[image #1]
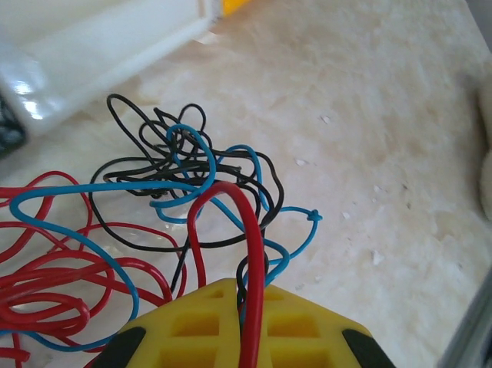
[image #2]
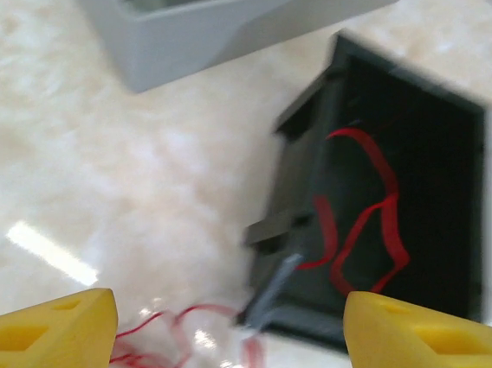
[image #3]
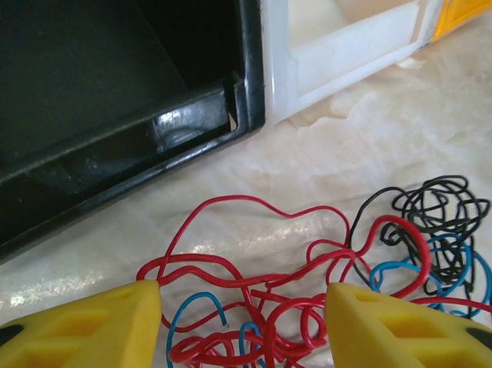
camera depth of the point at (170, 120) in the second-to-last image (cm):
24.1
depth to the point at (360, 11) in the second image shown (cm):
32.5
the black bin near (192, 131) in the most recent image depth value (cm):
11.2
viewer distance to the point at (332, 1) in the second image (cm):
26.1
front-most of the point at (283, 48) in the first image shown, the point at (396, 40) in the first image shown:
point at (283, 48) in the first image shown
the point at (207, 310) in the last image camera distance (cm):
13.4
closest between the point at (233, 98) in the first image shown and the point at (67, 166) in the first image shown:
point at (67, 166) in the first image shown
